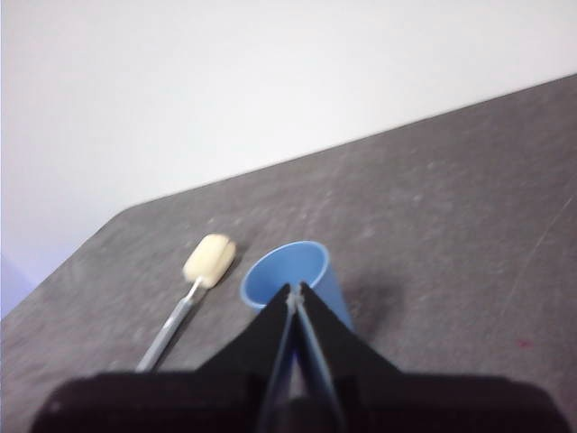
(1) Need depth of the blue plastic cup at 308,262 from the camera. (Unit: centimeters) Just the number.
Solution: 36.4
